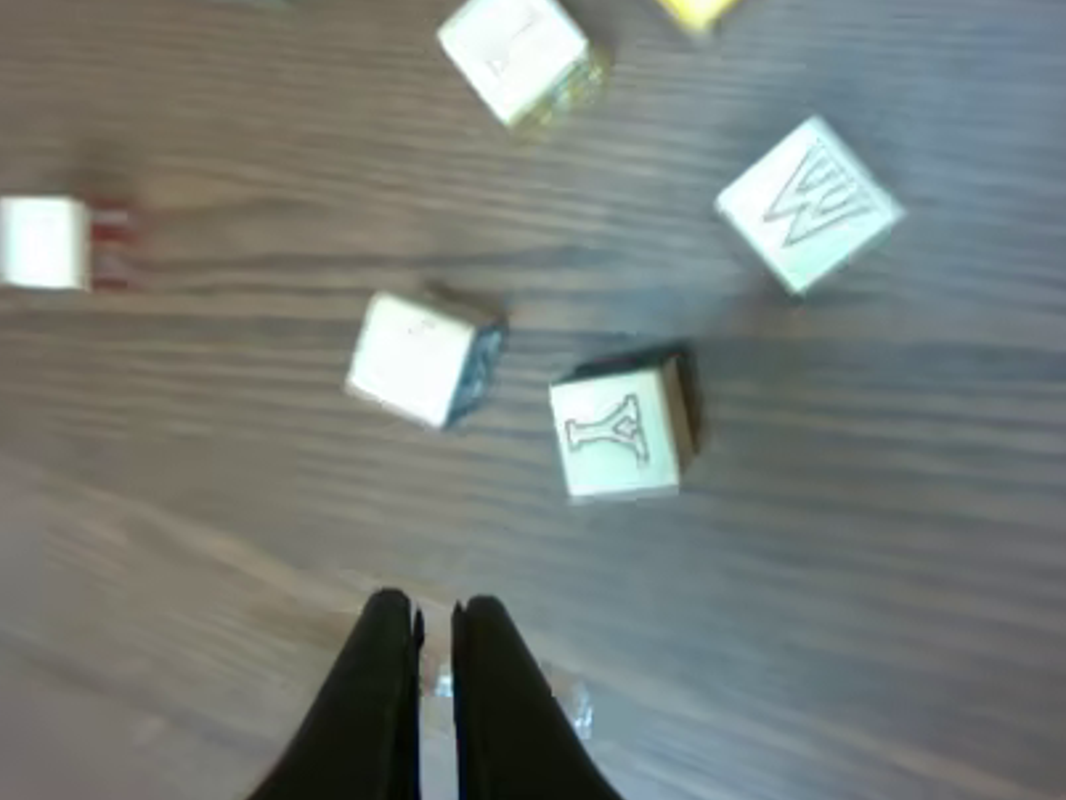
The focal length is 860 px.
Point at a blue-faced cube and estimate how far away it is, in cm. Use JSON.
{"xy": [428, 348], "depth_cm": 23.4}
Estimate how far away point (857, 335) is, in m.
0.22
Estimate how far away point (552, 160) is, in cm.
24.9
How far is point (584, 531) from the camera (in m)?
0.26
